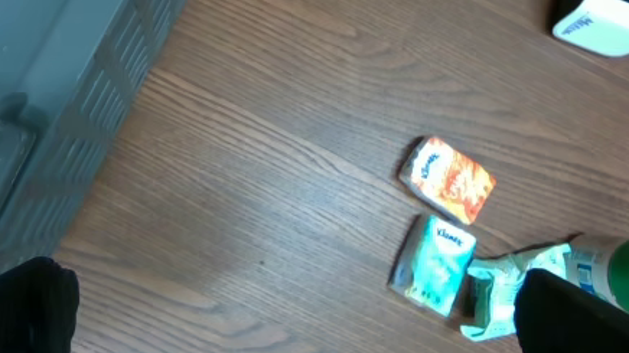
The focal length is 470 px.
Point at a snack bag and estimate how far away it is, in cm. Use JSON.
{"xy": [450, 180], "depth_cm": 42.2}
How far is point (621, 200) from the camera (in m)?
0.479
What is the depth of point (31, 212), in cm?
24.4
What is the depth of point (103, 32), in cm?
21.0
